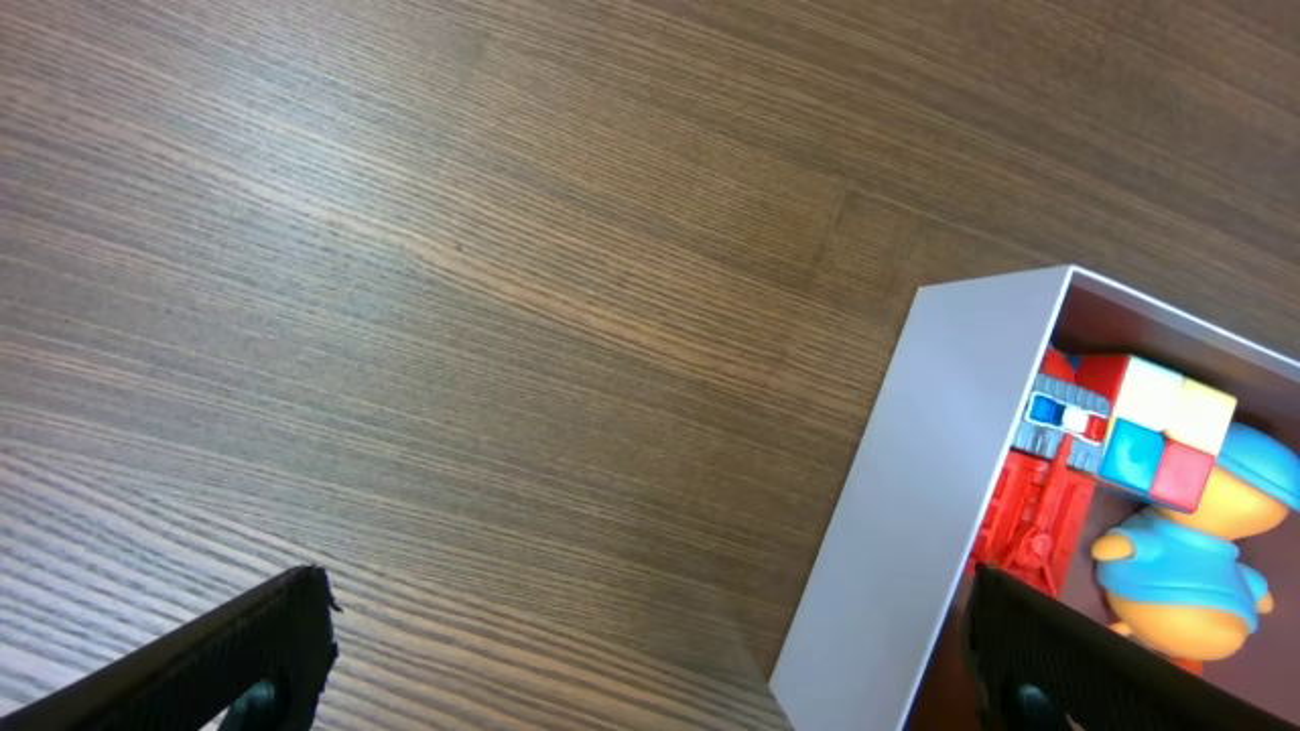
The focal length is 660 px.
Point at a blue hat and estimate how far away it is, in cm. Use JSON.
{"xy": [1256, 457], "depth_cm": 26.3}
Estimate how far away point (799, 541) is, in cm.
28.9
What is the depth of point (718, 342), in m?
0.282
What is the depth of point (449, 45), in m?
0.264
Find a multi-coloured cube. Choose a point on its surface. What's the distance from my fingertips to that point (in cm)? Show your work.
Where the fingertips would meet: at (645, 601), depth ≈ 9.5 cm
Multi-coloured cube: at (1171, 415), depth ≈ 25.0 cm
Ahead = object depth - fingertip depth = 25.0 - 9.5 = 15.5 cm
Right of the fingertips ≈ 20.0 cm
Down from the fingertips ≈ -1.6 cm
Total distance = √(ahead² + right² + down²) = √(15.5² + 20.0² + (-1.6)²) = 25.4 cm
